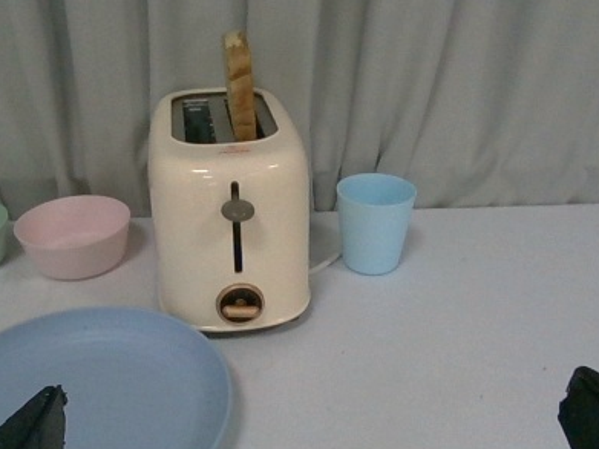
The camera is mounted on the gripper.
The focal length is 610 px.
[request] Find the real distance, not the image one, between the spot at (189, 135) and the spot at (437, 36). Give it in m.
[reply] 0.272 m or so.
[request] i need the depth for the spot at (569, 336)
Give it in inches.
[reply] 21.7 in from the camera.
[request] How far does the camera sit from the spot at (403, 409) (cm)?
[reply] 46.0 cm or so.
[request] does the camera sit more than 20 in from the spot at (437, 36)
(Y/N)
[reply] Y
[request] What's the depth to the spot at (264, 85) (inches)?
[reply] Its depth is about 24.7 in.
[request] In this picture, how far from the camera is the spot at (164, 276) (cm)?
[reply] I'd say 50.8 cm.
